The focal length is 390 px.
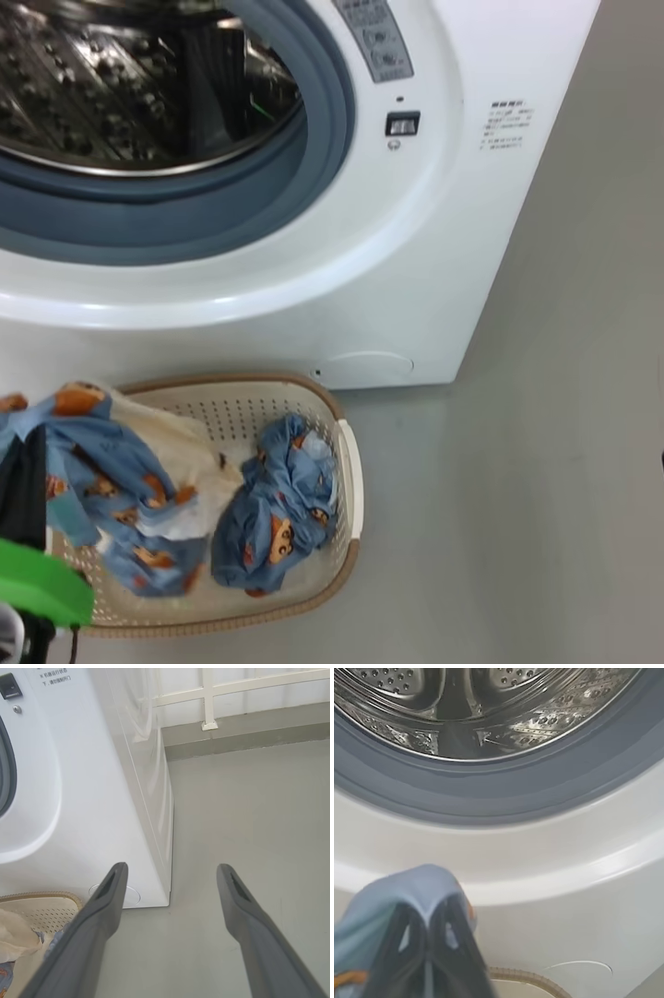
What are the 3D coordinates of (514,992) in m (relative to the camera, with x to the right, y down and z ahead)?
(0.015, 0.168, 0.420)

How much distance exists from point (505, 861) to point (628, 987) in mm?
310

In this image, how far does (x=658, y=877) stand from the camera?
0.370m

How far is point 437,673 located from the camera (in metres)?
0.511

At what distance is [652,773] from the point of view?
307mm

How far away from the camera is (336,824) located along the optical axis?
280 millimetres

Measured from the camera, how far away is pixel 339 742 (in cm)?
23.8

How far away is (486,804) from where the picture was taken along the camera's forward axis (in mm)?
295

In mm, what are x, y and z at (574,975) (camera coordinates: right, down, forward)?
(88, 170, 487)

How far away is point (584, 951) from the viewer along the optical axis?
1.472ft

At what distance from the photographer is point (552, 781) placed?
0.984ft

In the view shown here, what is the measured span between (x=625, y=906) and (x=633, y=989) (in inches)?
8.34

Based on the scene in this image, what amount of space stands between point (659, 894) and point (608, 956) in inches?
4.55

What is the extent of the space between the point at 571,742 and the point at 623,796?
0.058 meters

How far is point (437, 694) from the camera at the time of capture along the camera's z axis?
1.730 feet

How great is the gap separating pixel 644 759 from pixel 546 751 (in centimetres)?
7.3

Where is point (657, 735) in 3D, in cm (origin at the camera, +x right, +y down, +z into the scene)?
(10.5, -6.6, 28.1)

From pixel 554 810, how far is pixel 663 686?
11.1 centimetres
